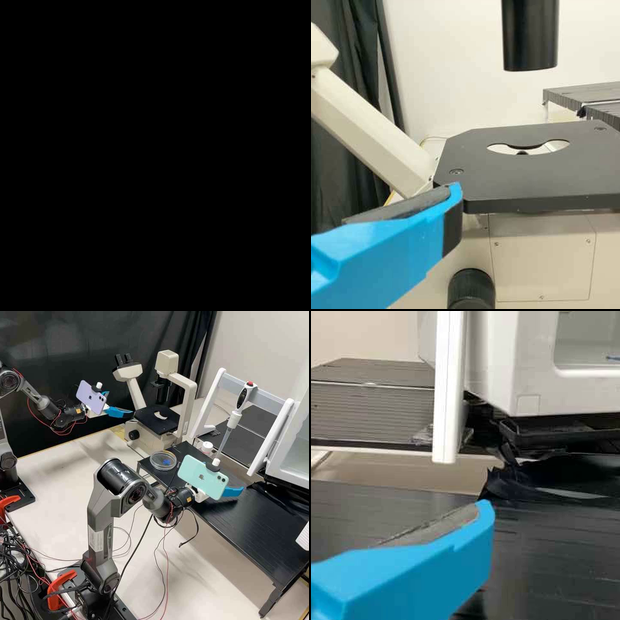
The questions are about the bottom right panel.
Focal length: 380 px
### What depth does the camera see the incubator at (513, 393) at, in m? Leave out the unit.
0.30

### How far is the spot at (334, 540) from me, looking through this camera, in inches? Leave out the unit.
9

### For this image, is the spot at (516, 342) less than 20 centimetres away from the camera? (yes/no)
no

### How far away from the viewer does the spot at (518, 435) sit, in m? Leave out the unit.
0.32

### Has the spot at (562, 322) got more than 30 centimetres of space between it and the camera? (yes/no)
yes

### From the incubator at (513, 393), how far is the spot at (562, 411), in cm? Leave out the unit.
5

